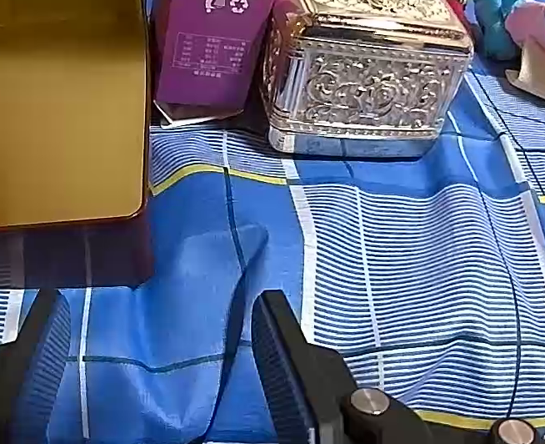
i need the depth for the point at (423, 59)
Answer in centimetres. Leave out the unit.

27.5

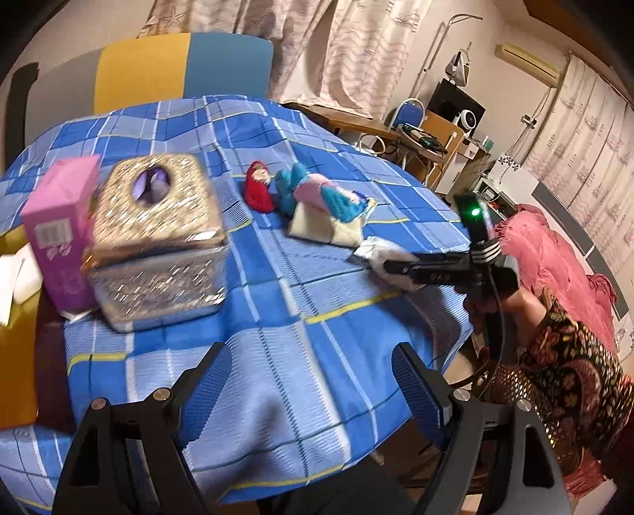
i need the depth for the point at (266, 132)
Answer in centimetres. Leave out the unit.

53.9

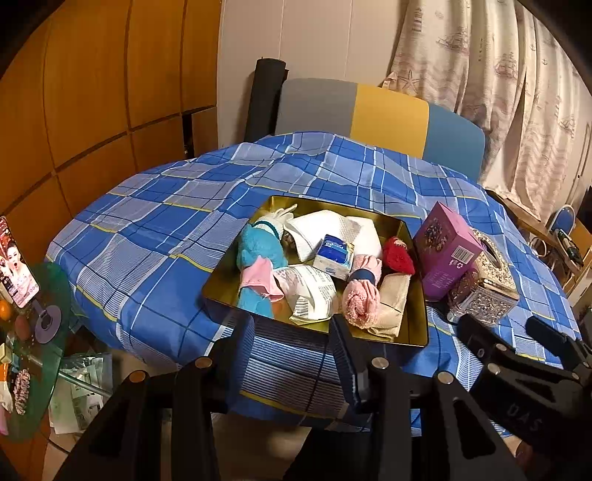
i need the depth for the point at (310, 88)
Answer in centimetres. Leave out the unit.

90.0

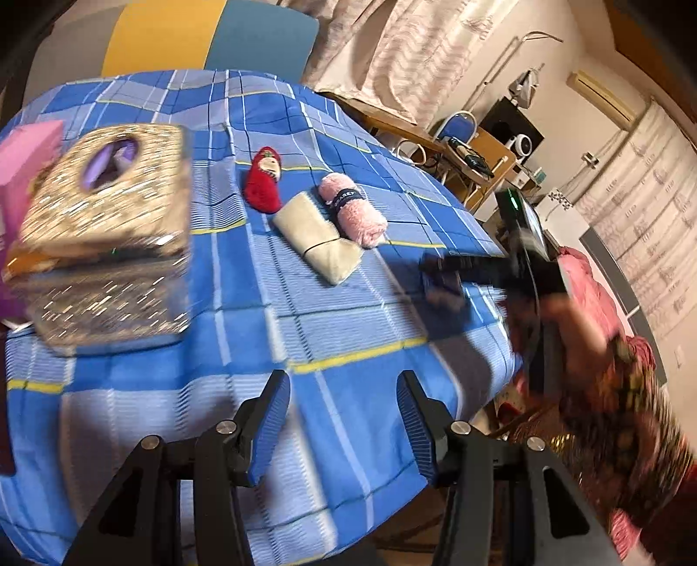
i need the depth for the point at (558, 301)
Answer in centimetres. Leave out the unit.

18.1

